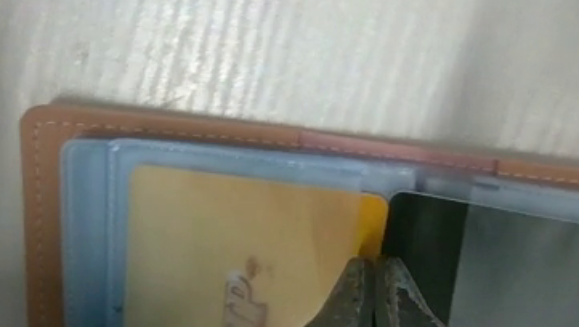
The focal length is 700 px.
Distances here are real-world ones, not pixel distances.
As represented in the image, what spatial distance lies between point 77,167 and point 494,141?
0.299ft

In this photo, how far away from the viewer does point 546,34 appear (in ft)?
0.450

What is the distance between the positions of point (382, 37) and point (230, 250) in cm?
5.8

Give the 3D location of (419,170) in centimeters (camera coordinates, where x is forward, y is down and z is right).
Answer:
(14.6, 0.2, 2.8)

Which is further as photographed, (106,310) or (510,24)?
(106,310)

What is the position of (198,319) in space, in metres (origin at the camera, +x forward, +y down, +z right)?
(0.165, 0.037, -0.021)

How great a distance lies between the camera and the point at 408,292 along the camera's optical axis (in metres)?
0.117

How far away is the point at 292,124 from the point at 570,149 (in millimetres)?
60

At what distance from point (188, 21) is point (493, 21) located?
6.3 centimetres

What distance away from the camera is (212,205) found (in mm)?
157

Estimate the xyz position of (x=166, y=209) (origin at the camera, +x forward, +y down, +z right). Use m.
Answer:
(0.159, 0.010, -0.027)

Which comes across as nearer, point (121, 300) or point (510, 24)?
point (510, 24)

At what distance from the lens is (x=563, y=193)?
0.142 m

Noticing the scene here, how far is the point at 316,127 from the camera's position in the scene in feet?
0.493

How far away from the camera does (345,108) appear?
14.8 centimetres

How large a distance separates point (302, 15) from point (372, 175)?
0.036 meters

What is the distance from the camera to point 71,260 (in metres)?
0.166

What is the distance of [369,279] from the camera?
0.126 metres

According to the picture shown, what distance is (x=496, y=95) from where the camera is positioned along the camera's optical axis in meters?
0.142

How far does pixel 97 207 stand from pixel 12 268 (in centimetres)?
2.8
